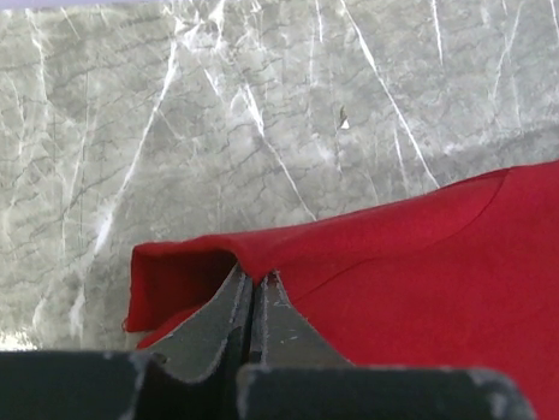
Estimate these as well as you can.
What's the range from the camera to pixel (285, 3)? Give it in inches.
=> 12 in
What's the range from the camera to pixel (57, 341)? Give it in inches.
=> 8 in
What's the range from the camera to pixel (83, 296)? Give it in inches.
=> 8 in
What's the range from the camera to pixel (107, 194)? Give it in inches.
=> 9 in
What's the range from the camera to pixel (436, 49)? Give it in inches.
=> 14 in
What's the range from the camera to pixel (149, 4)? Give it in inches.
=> 10 in
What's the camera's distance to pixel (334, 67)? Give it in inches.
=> 12 in
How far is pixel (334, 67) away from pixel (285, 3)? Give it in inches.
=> 2 in
